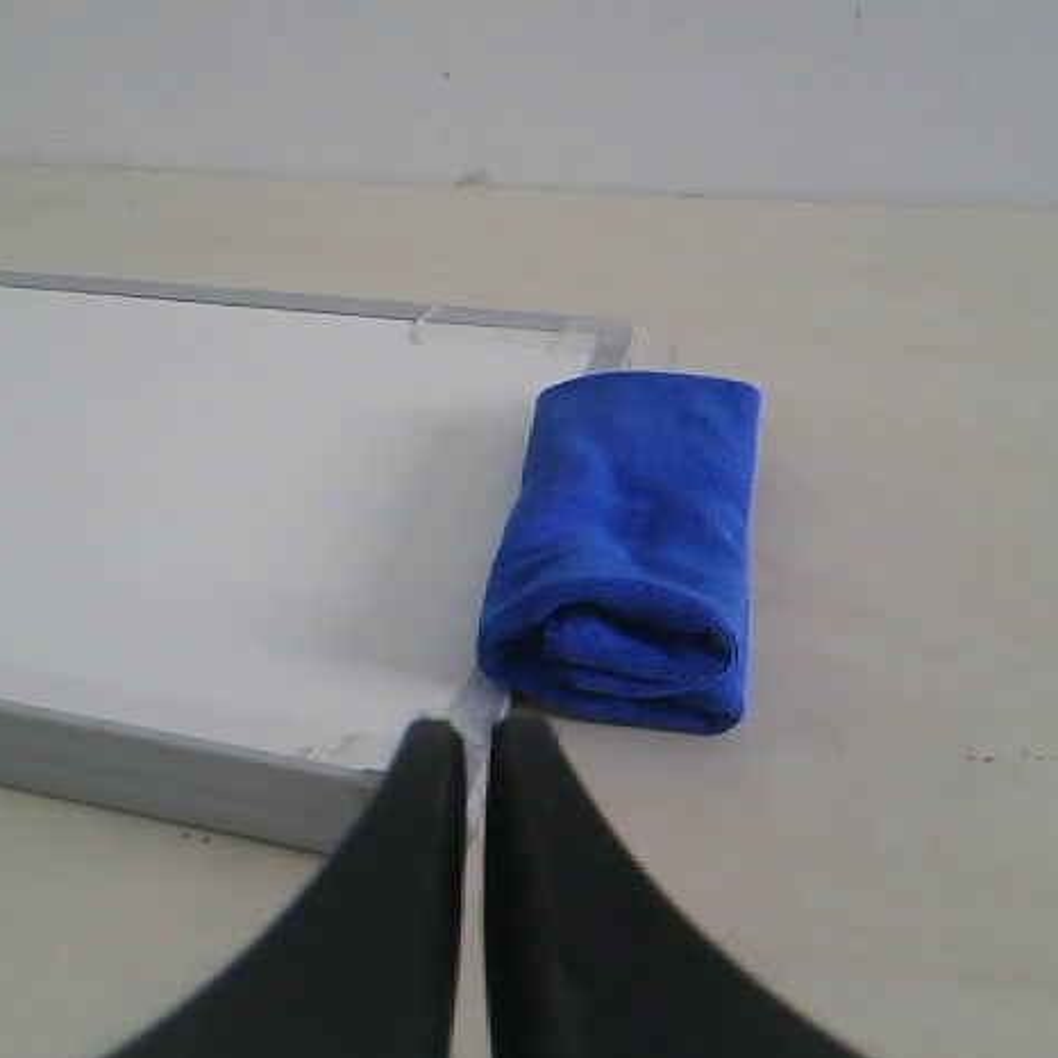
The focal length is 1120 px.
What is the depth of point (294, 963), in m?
0.073
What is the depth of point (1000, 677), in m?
0.342
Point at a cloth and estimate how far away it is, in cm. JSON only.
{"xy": [614, 614], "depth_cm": 32.8}
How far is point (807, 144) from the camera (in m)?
0.622
